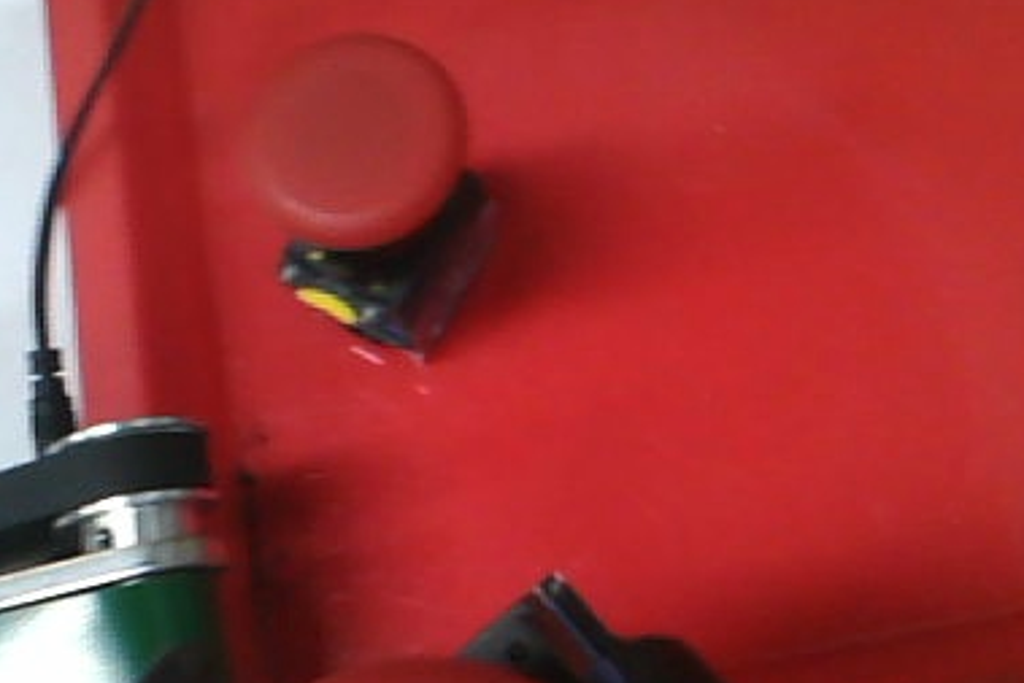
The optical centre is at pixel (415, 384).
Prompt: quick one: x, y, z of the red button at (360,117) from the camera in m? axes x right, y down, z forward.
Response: (-0.009, -0.046, 0.228)

